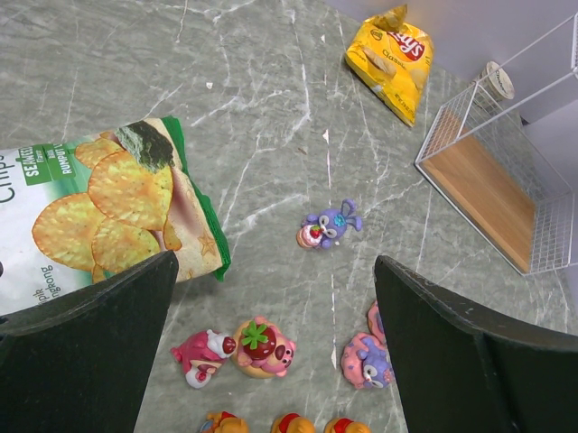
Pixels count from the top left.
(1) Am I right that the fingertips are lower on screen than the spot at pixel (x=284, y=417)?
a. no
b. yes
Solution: a
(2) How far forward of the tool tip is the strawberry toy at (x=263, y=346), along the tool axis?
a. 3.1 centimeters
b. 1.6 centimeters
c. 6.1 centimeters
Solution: a
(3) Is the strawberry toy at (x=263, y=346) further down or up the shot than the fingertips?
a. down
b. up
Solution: a
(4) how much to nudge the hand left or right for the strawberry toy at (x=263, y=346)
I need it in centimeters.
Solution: 1.6 centimeters to the left
